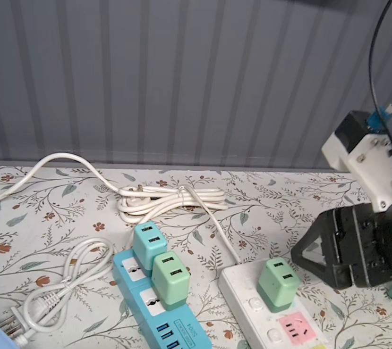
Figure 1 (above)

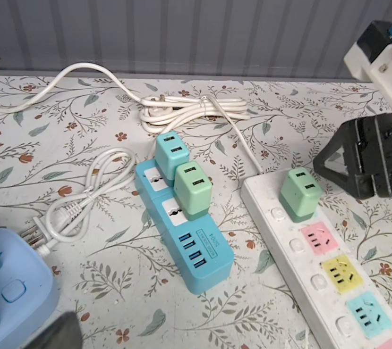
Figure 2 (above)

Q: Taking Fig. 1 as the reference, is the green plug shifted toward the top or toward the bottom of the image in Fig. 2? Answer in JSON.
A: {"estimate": "toward the top"}
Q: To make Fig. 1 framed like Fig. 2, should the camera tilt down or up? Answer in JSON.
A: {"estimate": "down"}
